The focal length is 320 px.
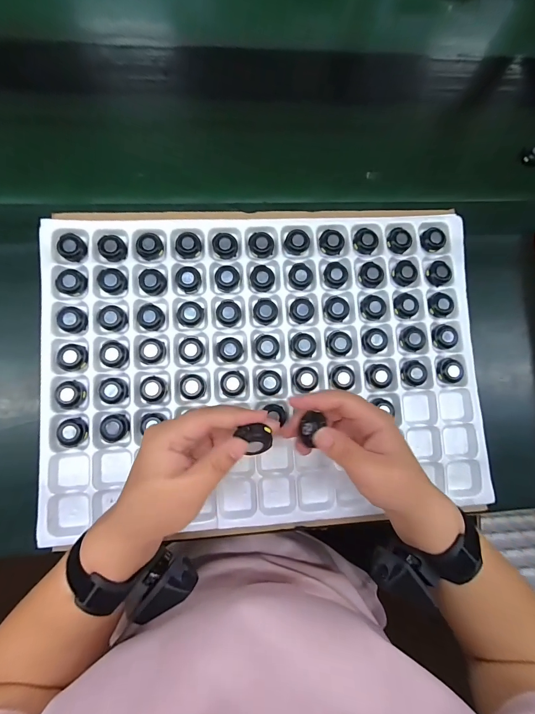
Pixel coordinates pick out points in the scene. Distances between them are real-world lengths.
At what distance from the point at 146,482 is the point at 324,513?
0.219m

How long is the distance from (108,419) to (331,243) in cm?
33.1

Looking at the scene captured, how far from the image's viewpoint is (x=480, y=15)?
642 millimetres

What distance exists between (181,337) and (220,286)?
7.5 centimetres

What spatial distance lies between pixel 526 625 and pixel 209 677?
0.291 meters

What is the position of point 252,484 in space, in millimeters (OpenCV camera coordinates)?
(-17, 144, 366)

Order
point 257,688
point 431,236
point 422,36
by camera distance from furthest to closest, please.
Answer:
1. point 422,36
2. point 431,236
3. point 257,688

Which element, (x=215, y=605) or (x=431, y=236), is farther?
(x=431, y=236)

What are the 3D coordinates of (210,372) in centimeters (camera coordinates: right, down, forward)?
(-6.5, 1.7, 36.9)

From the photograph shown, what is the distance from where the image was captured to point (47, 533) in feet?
1.106

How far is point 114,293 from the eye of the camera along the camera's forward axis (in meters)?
0.376

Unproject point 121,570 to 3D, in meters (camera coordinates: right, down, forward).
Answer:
(-0.114, 0.166, 0.253)

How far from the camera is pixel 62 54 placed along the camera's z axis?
43.9 cm

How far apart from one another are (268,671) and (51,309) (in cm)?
39.1

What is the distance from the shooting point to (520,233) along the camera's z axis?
0.443m

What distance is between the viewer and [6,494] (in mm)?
483

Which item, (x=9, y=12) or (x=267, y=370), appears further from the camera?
(x=9, y=12)

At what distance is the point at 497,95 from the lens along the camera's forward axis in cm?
68.7

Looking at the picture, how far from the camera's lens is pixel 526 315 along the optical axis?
45.0 centimetres

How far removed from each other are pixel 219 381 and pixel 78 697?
25.8 centimetres

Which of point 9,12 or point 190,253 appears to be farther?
point 9,12

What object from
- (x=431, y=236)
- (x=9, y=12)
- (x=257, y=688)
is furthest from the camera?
(x=9, y=12)

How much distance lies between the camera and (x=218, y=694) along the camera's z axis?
213 millimetres
